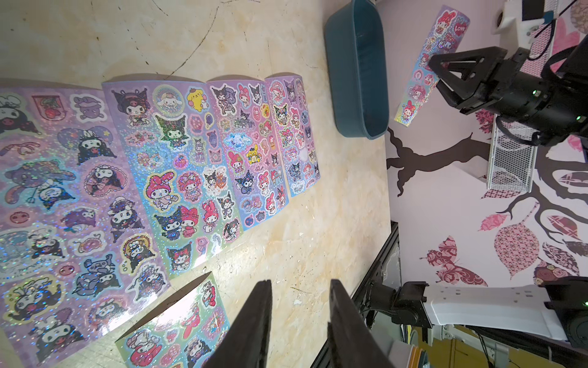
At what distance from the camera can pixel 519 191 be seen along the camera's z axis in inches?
22.15

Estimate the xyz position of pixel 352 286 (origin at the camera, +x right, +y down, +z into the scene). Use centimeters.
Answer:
(14.1, 25.4, 50.8)

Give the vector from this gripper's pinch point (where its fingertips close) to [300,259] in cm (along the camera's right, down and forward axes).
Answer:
(0.8, 8.0, 25.1)

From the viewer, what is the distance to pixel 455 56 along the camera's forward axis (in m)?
0.308

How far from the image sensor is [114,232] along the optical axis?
0.161m

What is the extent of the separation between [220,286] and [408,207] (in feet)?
2.389

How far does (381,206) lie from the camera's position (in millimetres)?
660

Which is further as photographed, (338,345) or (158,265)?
(158,265)

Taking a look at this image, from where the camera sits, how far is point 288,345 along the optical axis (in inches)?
12.86

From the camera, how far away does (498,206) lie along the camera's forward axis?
59.9 cm

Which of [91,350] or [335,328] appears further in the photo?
[91,350]

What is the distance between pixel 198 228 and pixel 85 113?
12.3cm

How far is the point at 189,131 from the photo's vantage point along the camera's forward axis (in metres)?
0.200

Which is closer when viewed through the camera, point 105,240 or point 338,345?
point 338,345

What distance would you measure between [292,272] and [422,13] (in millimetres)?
743

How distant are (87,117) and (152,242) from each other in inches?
4.05

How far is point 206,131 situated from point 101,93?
0.083 meters

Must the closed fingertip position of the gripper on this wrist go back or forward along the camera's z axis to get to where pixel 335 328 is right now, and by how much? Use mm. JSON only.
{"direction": "back", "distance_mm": 17}

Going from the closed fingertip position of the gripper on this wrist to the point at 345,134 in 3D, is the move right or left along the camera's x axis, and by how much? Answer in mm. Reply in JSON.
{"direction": "right", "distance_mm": 105}

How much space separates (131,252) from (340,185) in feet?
1.201

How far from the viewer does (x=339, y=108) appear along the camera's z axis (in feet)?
1.320

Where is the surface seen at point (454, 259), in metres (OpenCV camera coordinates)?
(0.547, 0.270, 0.709)

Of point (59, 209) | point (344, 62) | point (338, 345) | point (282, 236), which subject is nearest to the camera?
point (338, 345)

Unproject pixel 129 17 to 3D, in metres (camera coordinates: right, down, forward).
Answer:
(-0.138, -0.122, 0.168)

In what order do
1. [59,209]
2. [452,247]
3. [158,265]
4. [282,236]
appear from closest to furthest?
[59,209] < [158,265] < [282,236] < [452,247]

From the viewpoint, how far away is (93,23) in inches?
6.00

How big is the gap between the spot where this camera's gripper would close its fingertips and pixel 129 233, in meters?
0.156
